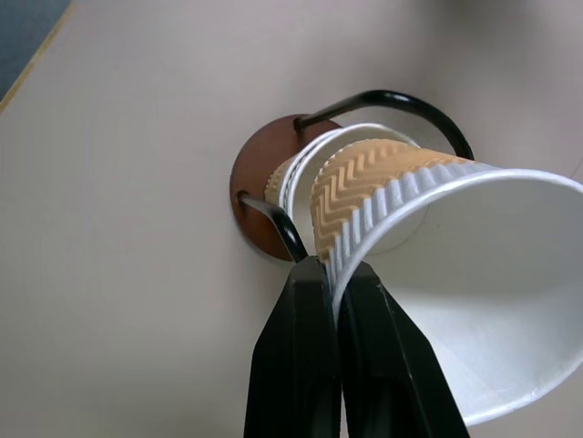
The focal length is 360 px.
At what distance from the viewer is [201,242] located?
25.9cm

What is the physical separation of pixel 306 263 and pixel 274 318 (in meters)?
0.02

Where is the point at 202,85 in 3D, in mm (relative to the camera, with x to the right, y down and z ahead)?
(-57, -91, 240)

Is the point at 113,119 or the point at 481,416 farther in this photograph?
the point at 113,119

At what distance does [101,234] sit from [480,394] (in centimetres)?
23.1

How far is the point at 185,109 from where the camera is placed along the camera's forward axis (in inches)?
9.44

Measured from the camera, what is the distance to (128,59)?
0.23 metres

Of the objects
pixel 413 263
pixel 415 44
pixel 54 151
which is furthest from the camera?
pixel 415 44

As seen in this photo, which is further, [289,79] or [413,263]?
[289,79]

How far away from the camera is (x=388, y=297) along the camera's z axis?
0.07m

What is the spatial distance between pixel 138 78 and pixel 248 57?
7.4cm

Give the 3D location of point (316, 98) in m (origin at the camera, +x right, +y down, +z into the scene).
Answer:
(0.022, -0.091, 0.266)

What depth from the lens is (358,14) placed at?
266 millimetres

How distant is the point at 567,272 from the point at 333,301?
0.205 ft

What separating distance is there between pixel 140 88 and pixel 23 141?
7.7 cm

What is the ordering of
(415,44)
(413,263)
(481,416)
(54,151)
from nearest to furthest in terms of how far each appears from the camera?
(481,416), (413,263), (54,151), (415,44)

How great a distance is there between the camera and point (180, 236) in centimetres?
25.4

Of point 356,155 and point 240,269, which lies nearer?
point 356,155

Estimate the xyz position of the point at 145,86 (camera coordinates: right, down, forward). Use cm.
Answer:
(-9.2, -8.7, 23.0)

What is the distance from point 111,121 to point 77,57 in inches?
1.61

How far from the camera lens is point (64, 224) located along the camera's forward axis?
0.23 metres

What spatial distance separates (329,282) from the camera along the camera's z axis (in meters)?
0.08

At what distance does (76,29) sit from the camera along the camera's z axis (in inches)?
8.40
